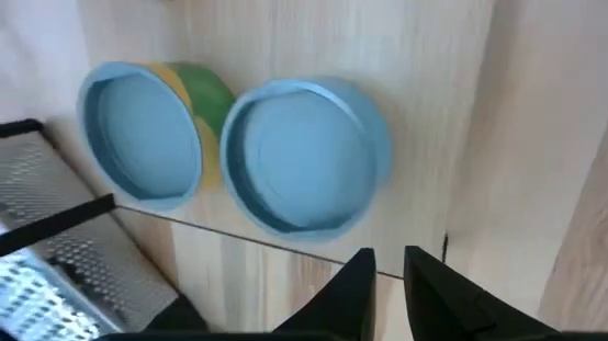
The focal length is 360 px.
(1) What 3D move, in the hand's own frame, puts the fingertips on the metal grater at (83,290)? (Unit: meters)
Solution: Left by 0.198 meters, down by 0.086 meters, forward by 0.111 meters.
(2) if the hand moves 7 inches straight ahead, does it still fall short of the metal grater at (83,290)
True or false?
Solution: False.
